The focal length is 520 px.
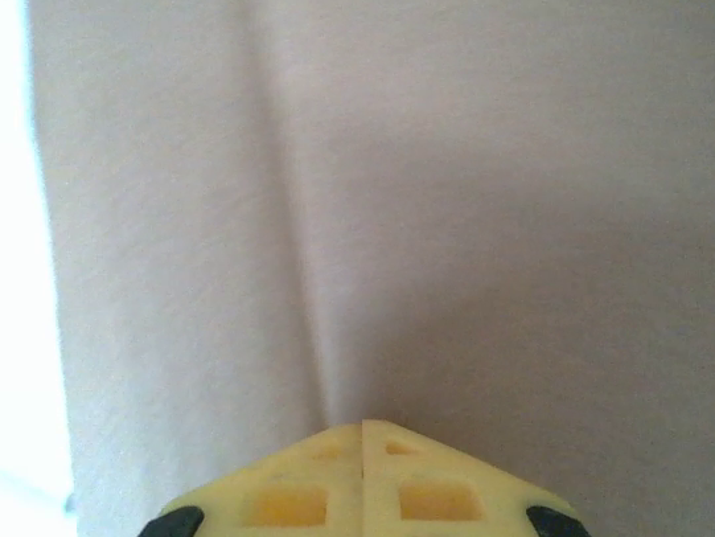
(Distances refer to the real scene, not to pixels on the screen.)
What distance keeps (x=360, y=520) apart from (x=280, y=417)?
4.4 centimetres

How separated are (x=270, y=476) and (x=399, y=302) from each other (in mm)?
41

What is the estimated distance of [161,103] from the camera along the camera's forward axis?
108 mm

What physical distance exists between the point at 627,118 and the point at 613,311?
3.5 centimetres

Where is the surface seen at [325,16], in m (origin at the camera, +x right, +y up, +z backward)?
(-0.006, 0.050, -0.103)

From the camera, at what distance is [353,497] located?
6.6 cm

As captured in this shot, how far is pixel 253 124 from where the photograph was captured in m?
0.105

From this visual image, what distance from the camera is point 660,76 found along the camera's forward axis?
94mm

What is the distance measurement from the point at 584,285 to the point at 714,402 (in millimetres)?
30

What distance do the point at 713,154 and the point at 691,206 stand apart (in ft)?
0.033

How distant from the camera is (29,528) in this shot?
4.32 inches

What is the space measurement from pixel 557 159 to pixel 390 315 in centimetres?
4.2

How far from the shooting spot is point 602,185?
95mm

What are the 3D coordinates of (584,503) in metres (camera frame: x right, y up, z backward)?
(0.041, -0.042, -0.094)

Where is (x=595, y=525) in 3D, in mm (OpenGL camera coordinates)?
(42, -46, -94)

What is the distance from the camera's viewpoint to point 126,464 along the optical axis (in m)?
0.107

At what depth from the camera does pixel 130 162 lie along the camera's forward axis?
108 mm

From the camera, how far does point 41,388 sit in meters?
0.110
